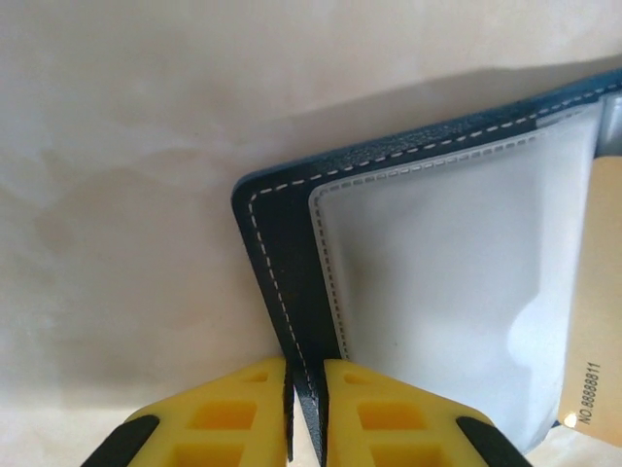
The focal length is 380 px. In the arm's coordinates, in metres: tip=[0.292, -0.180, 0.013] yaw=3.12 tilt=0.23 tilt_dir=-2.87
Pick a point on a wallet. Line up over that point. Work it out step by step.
Wallet: at (413, 255)
Spot straight below the gripper: (307, 376)
Offset right in the image ≈ 0.023 m
Offset up in the image ≈ 0.032 m
Image right, in the arm's axes = (cos(yaw), sin(yaw)) = (cos(3.12), sin(3.12)) = (-1.000, 0.022)
Image up, in the arm's axes = (-sin(yaw), cos(yaw)) = (-0.022, -1.000)
Move = offset right × image right + offset up × image up = 0.023 × (-1.000, 0.022) + 0.032 × (-0.022, -1.000) = (-0.024, -0.031) m
Goal = tip + move = (0.292, -0.180) + (-0.024, -0.031) = (0.268, -0.211) m
Length of the move = √((-0.024)² + (-0.031)²) = 0.039 m
Lined up before moving (within 0.02 m)? 0.039 ≥ 0.02, so no
